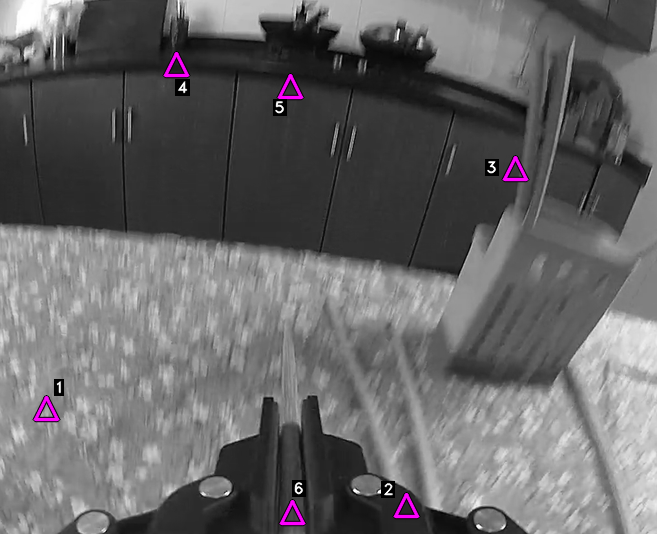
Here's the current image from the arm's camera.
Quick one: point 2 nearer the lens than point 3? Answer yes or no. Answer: yes
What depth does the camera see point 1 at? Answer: 19.8 centimeters
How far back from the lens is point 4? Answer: 112.5 centimeters
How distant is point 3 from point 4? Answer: 132.0 centimeters
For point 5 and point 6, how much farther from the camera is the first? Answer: 115.0 centimeters
